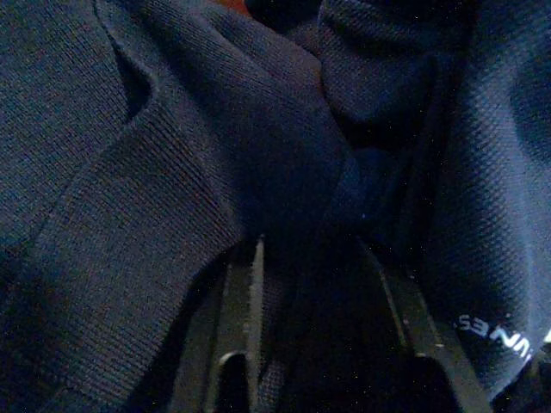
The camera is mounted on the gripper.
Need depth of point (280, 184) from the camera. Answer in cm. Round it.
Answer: About 10 cm.
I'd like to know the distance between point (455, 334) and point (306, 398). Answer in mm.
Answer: About 37 mm.
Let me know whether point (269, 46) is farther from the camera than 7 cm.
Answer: Yes.
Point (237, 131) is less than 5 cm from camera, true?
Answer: No.
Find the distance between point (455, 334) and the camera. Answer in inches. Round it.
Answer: About 3 in.
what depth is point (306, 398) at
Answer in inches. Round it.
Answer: About 3 in.
